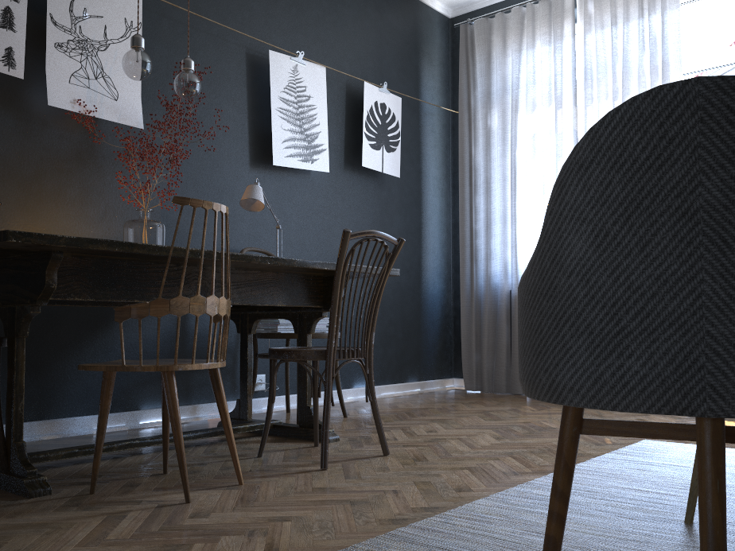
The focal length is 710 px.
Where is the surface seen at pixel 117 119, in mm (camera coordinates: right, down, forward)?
(-1148, -715, 3277)

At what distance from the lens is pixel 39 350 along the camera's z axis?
3.06m

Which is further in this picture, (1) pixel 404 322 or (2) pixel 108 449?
(1) pixel 404 322

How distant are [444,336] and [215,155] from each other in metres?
2.40

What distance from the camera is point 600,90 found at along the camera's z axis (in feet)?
15.1

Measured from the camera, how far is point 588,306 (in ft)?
3.48

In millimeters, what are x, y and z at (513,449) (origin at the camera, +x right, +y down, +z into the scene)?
(569, 679, 2725)

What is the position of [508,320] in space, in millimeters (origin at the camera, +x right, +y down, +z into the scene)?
(1012, 325, 5034)

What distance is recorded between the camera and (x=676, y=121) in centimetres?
95

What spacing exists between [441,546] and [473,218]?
3929 millimetres

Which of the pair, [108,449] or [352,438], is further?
[352,438]

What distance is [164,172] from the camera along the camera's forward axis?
3.59 m

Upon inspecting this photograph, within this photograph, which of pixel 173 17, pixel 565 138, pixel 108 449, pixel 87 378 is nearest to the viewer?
pixel 108 449

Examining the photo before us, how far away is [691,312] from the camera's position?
963 mm

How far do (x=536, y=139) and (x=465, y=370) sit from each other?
1.74m

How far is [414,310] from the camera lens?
16.9 feet

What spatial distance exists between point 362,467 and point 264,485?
1.31 ft

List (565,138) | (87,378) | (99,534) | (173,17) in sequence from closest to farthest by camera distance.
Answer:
(99,534), (87,378), (173,17), (565,138)

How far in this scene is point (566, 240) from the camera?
1.09 meters

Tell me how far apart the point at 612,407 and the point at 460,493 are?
108 cm

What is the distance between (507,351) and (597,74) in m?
1.97

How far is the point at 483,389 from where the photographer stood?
200 inches

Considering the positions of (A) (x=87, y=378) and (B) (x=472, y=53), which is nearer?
(A) (x=87, y=378)
